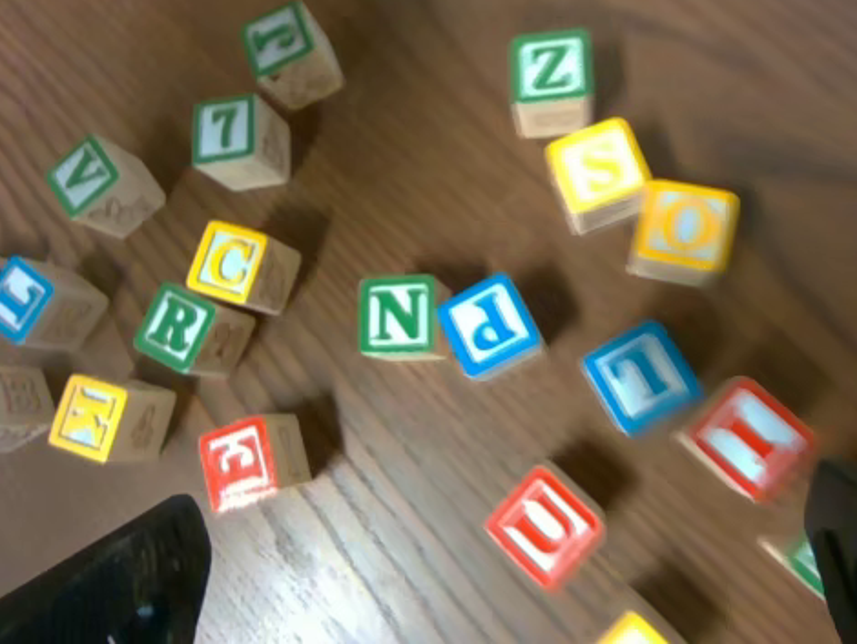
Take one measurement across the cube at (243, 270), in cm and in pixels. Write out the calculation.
True span ≈ 3.0 cm
Opposite edges: (233, 302), (257, 231)
Span in the image = sqrt((257 - 233)^2 + (302 - 231)^2) = 75 px
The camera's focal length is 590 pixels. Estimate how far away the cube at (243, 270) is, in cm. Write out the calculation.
Depth = focal length * true span / span in the image = 590 * 3.0 / 75 = 23.6 cm
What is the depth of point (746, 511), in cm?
21.8
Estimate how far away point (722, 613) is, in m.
0.214
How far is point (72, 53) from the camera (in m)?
0.313
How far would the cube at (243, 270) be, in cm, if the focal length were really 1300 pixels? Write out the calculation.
Depth = focal length * true span / span in the image = 1300 * 3.0 / 75 = 52.0 cm
